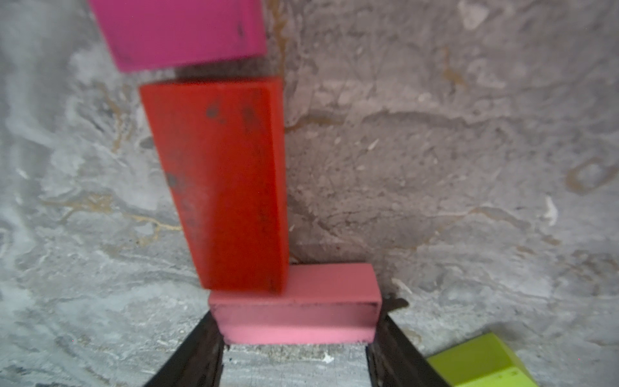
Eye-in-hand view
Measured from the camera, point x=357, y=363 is 123 millimeters away.
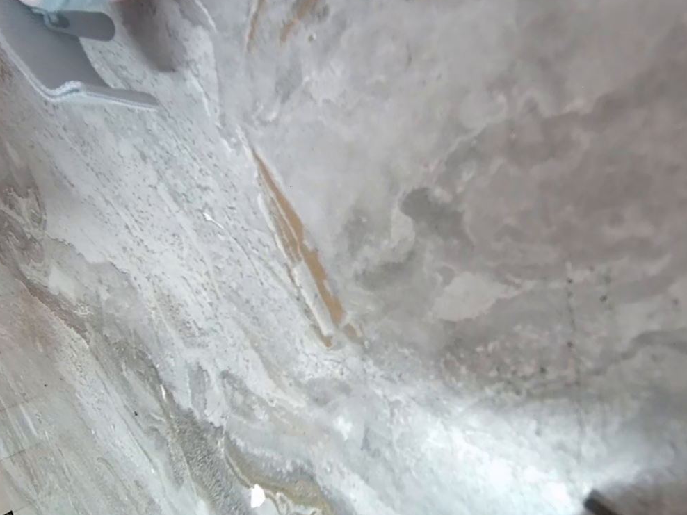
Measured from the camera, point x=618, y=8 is 68 millimeters away.
